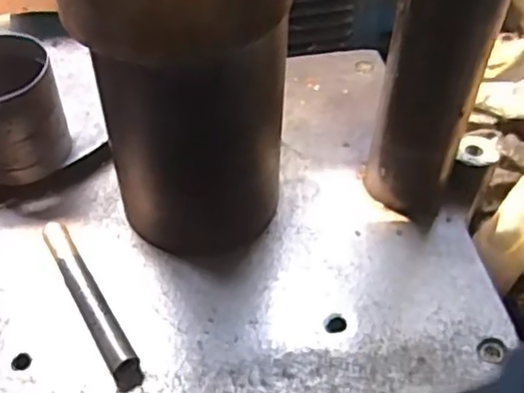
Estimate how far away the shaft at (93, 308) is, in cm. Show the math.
Endpoints: (52, 222), (135, 388)
Actual size ≈ 13.8 cm
Apparent size = √((135 - 52)² + (388 - 222)²) = 186 px
Focal length ≈ 640 px
Depth = focal length · actual size / apparent size = 640 · 13.8 / 186 = 47.5 cm
